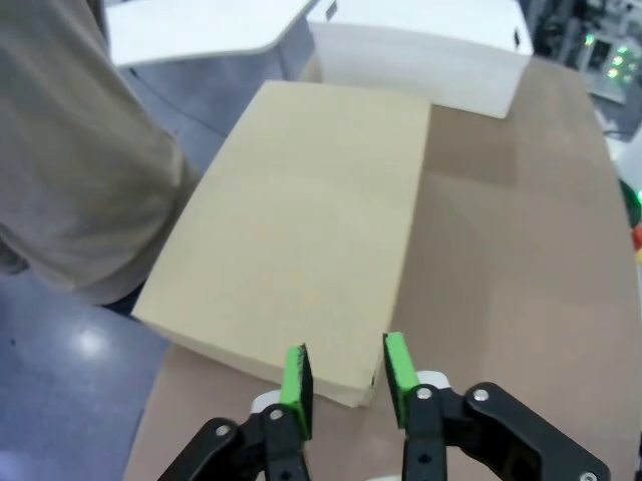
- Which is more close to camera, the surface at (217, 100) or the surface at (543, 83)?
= surface at (543, 83)
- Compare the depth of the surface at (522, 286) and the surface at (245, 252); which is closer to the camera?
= surface at (245, 252)
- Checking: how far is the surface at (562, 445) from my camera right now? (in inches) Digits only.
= 2.7
